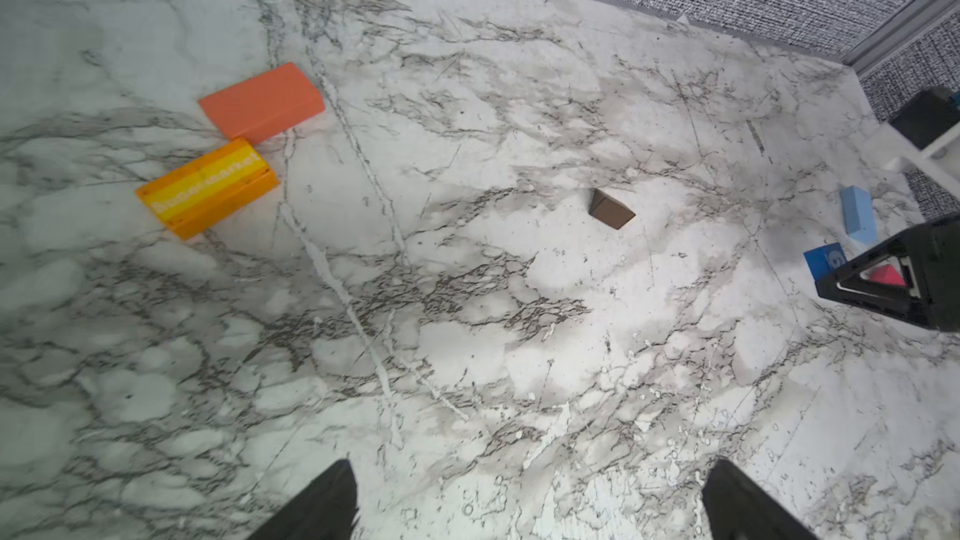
> To end up at the brown block near (611, 210), should the orange slab near (262, 101) be nudged left or right?
right
> Reply with right or left: which side of the brown block near (611, 210) is the striped orange-yellow slab near (207, 187) on in the image?
left
> Should the gripper move down or up in the image if it needs to close in on the orange slab near (262, 101)?
up
> For the striped orange-yellow slab near (207, 187) to reach the orange slab near (262, 101), which vertical direction in the image does it need to move?
up
